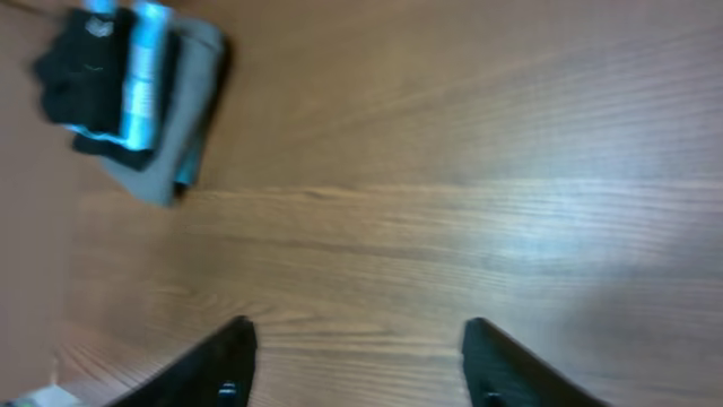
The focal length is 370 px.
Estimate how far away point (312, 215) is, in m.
0.485
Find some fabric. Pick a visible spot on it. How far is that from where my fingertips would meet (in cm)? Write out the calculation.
Where the fingertips would meet: at (357, 336), depth ≈ 9.5 cm
Fabric: at (149, 184), depth ≈ 59.4 cm
Ahead = object depth - fingertip depth = 59.4 - 9.5 = 49.9 cm
Right of the fingertips ≈ -34.0 cm
Down from the fingertips ≈ -6.3 cm
Straight-line distance = sqrt(ahead^2 + right^2 + down^2) = sqrt(49.9^2 + (-34.0)^2 + (-6.3)^2) = 60.7 cm
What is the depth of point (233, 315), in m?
0.542
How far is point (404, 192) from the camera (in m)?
0.420
